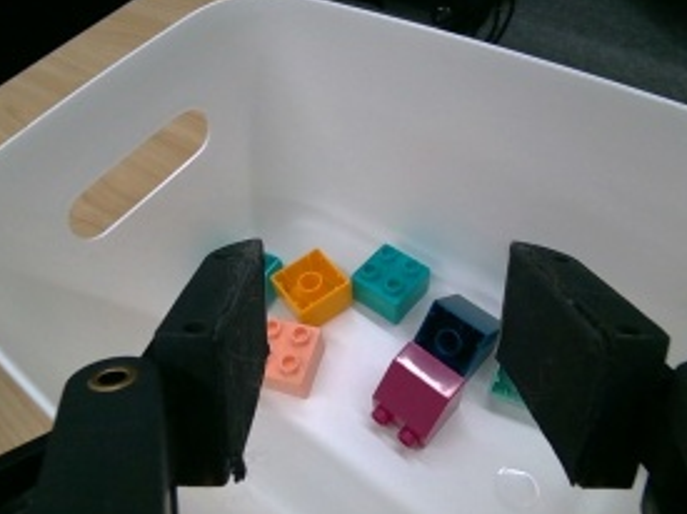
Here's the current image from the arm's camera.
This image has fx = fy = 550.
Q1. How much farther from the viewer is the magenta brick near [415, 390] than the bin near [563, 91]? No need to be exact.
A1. Depth difference is 5 centimeters.

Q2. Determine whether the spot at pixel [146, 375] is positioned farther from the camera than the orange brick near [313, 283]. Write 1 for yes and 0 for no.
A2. 0

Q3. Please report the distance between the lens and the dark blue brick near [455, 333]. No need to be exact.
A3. Depth: 26 centimeters.

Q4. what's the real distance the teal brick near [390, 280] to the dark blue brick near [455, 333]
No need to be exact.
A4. Around 5 centimeters, point to point.

